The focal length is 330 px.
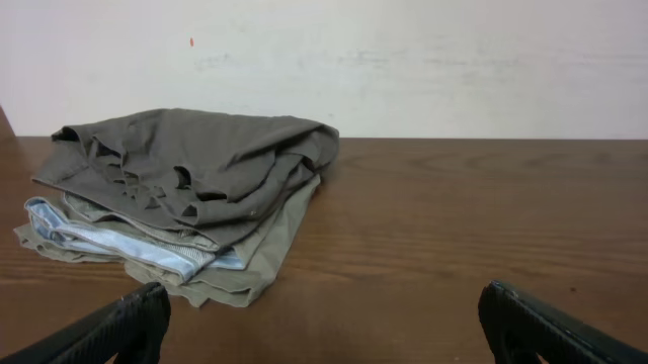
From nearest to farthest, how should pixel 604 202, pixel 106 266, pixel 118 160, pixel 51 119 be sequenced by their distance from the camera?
pixel 106 266
pixel 118 160
pixel 604 202
pixel 51 119

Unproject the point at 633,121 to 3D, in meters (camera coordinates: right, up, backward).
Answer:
(0.594, 0.118, -0.631)

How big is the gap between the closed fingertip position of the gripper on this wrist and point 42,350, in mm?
62

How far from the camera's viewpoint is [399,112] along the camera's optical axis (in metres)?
0.609

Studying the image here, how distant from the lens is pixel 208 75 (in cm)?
56.7

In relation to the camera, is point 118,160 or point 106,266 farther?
point 118,160

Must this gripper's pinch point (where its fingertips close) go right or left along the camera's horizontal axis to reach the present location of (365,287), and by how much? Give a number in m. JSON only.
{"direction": "right", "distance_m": 0.038}

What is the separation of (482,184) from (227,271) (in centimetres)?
38.1

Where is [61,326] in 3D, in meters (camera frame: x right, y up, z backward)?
(-0.224, -0.121, -0.275)

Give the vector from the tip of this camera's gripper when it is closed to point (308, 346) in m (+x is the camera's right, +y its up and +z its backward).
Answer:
(-0.014, -0.099, -0.169)

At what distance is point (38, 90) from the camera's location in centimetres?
57.3

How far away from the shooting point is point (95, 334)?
6.6 centimetres

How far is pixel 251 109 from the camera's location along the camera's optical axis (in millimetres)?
598

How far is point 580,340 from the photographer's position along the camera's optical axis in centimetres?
6.3

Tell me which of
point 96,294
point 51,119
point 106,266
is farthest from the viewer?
point 51,119

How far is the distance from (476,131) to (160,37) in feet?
1.925

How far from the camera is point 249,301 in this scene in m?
0.296

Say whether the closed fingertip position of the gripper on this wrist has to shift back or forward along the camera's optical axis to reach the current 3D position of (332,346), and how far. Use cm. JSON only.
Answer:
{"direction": "forward", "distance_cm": 16.9}

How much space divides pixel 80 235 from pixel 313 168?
24.6 centimetres

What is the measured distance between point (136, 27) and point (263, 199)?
16.50 inches

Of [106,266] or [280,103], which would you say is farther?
[280,103]

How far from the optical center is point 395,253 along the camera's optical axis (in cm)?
35.9

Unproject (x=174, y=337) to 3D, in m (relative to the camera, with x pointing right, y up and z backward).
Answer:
(-0.125, -0.127, -0.268)

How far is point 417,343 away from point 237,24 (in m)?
0.516

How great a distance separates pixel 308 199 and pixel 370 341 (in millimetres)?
193

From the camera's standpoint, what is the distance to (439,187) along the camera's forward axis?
479mm

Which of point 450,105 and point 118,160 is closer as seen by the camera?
point 118,160
